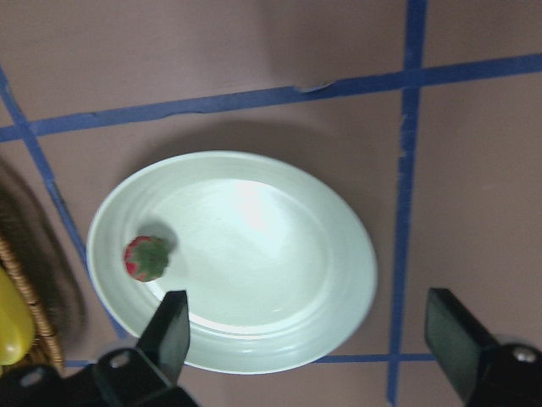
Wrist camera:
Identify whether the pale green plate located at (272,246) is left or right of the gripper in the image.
left
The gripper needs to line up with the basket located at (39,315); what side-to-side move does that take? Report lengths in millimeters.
left by 187
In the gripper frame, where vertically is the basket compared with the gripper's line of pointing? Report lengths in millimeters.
down by 68
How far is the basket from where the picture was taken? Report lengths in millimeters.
286
